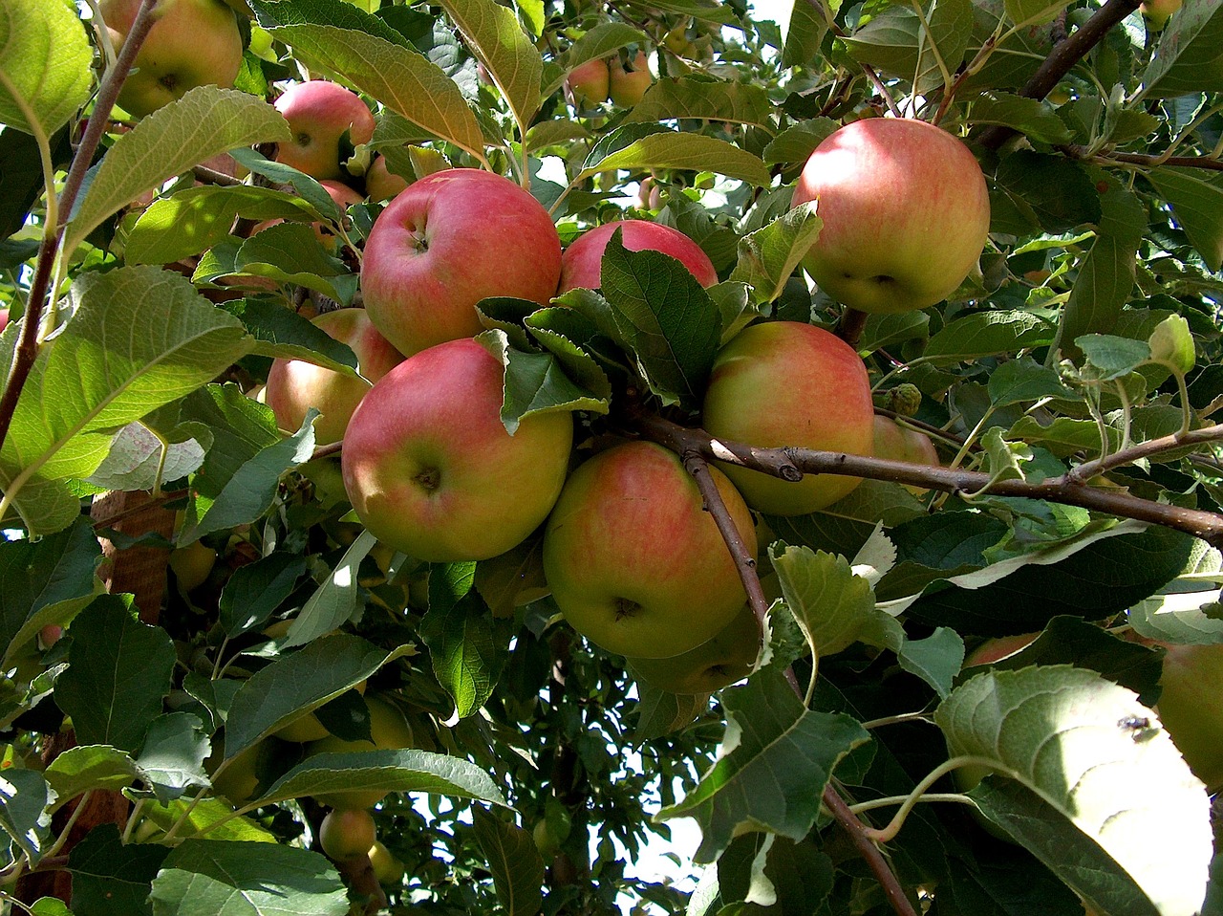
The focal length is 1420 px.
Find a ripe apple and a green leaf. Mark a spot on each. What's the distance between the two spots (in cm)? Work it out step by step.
Ripe apple: at (451, 458), depth ≈ 49.5 cm
Green leaf: at (385, 776), depth ≈ 47.5 cm
Difference in the image plane ≈ 10.8 cm
Depth difference = 49.5 − 47.5 = 2.0 cm
Total distance = √(difference in the image plane² + depth difference²) = √(10.8² + 2.0²) = 11.0 cm
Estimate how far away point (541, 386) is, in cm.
47.4
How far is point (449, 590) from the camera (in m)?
0.564
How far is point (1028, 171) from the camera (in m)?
0.643
